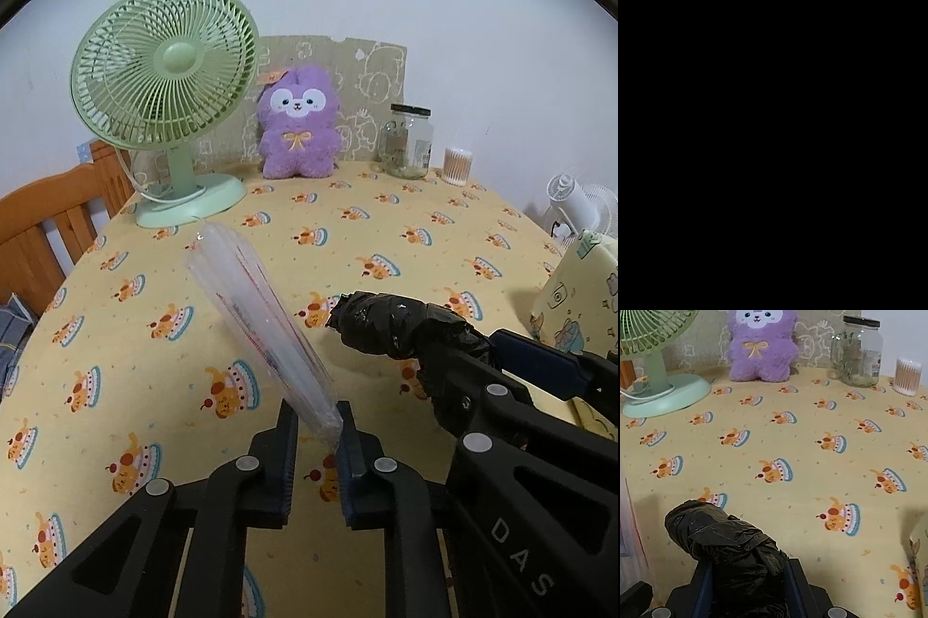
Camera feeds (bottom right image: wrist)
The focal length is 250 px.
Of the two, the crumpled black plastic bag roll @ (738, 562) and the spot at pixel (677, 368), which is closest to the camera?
The crumpled black plastic bag roll @ (738, 562).

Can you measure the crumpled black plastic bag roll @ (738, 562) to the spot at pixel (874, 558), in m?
Roughly 0.113 m.

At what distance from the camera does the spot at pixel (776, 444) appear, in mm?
Roughly 289 mm.

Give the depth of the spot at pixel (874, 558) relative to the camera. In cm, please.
Roughly 16.9 cm.

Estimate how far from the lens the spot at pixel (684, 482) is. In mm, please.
Roughly 239 mm.

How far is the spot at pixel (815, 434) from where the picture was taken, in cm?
Roughly 30.7 cm.

